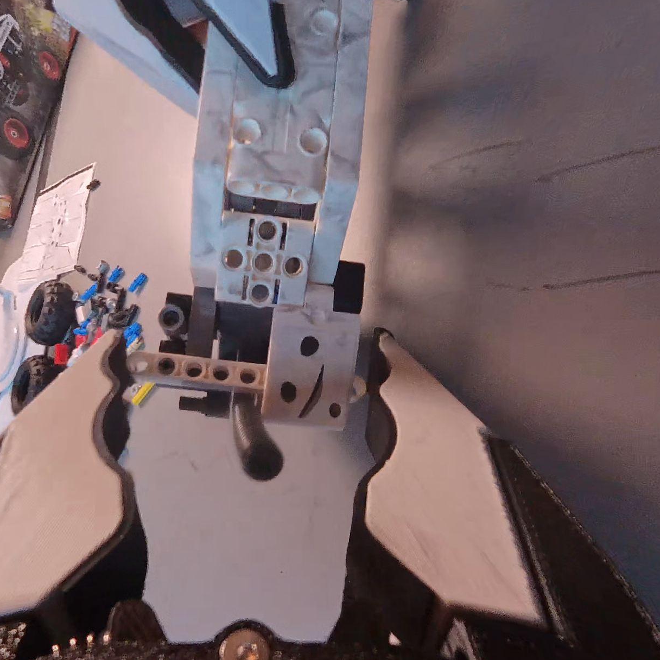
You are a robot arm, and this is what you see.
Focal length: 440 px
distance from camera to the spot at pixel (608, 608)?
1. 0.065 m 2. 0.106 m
1
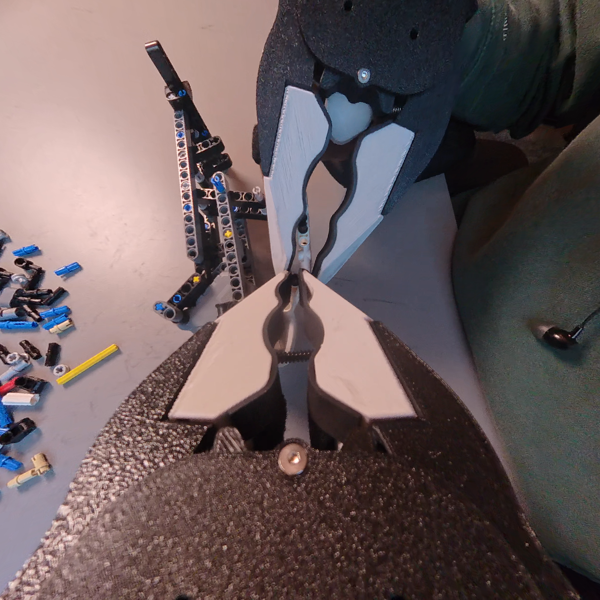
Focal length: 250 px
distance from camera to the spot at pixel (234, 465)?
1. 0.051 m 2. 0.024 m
1
